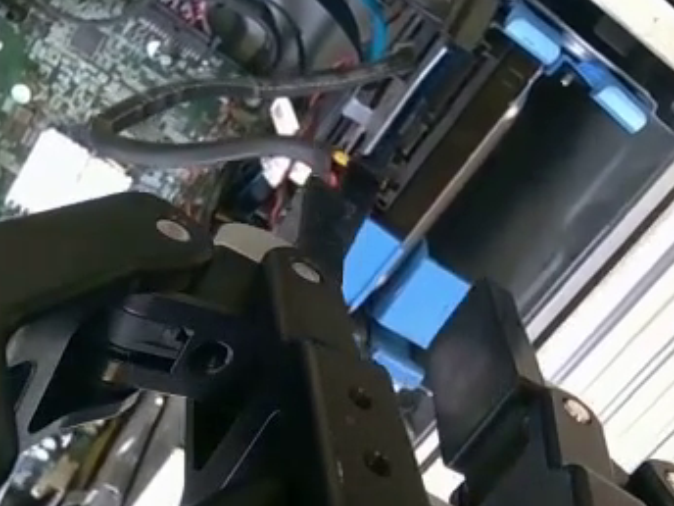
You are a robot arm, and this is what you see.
**Question:** how about the point at (x=424, y=163), is it farther than 40 cm from the camera
Yes or no?
**Answer:** no

**Question:** Distance of the point at (x=537, y=269) from the lens? I need it in centimeters.
**Answer:** 25.0

**Question:** Measure how far the point at (x=106, y=383) and the point at (x=653, y=487) are from each other. I need it in centimeters.
**Answer:** 8.1

**Question:** How far away does the point at (x=106, y=383) sit from the point where this was shot? I need it in centimeters.
**Answer:** 11.0

**Question:** what depth is the point at (x=620, y=18) at
I need it in centimeters.
**Answer:** 19.5

